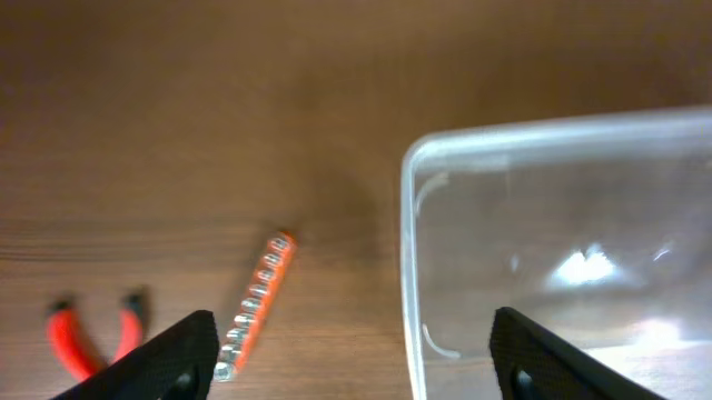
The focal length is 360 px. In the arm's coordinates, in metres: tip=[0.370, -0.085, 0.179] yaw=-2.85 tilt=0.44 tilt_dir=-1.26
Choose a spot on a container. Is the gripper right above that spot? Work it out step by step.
Container: pixel (557, 207)
Spot straight below the gripper: (358, 240)
Offset right in the image ≈ 0.160 m
Offset up in the image ≈ 0.027 m
Image right, in the arm's axes = (cos(yaw), sin(yaw)) = (cos(-2.85), sin(-2.85)) = (-0.958, -0.287)
Image up, in the arm's axes = (-sin(yaw), cos(yaw)) = (0.287, -0.958)
Move = offset right × image right + offset up × image up = 0.160 × (-0.958, -0.287) + 0.027 × (0.287, -0.958) = (-0.146, -0.072) m
New position = tip + move = (0.370, -0.085) + (-0.146, -0.072) = (0.224, -0.157) m
Length of the move = √((-0.146)² + (-0.072)²) = 0.163 m
Lined up (within 0.02 m)? 0.163 ≥ 0.02, so no
